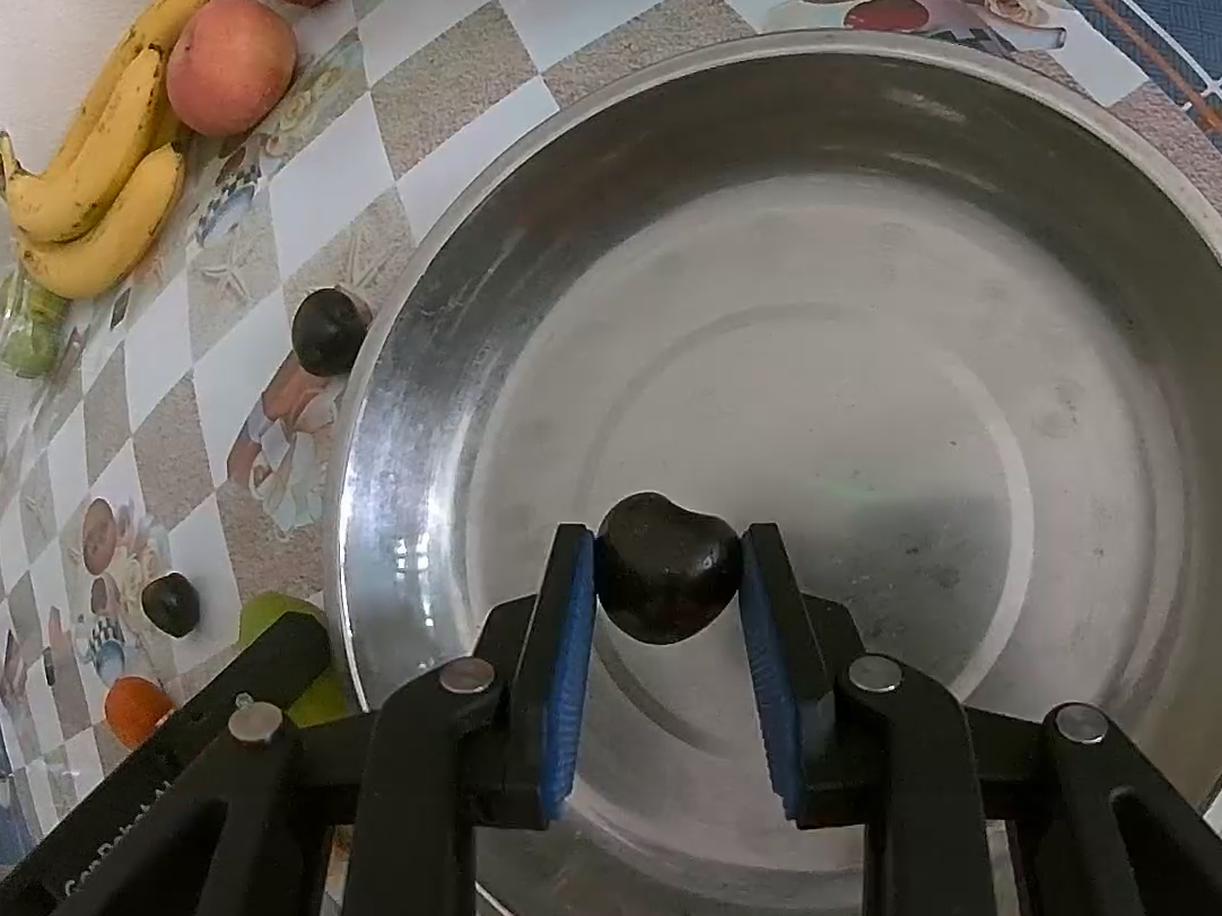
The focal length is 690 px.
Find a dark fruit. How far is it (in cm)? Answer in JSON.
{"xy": [671, 567], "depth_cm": 11.1}
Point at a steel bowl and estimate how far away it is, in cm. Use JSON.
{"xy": [884, 297], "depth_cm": 16.3}
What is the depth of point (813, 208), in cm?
17.4
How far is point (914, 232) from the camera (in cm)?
16.3
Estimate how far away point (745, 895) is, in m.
0.13
